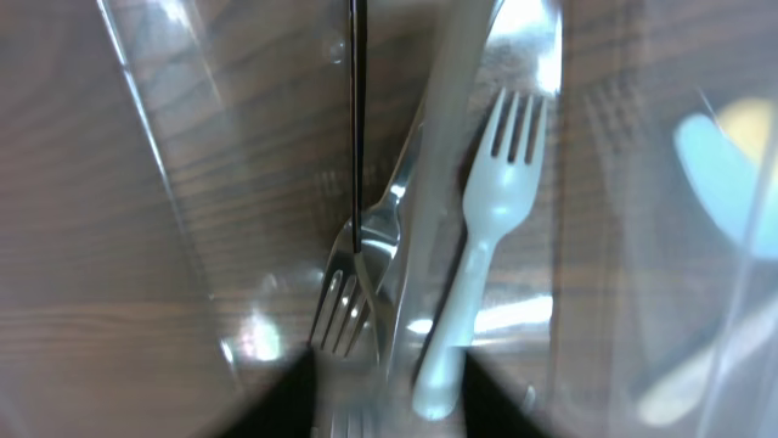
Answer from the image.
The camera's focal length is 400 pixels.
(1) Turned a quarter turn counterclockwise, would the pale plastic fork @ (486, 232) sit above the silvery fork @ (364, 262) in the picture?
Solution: Yes
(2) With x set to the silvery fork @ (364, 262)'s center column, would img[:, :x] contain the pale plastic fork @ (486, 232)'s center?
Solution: No
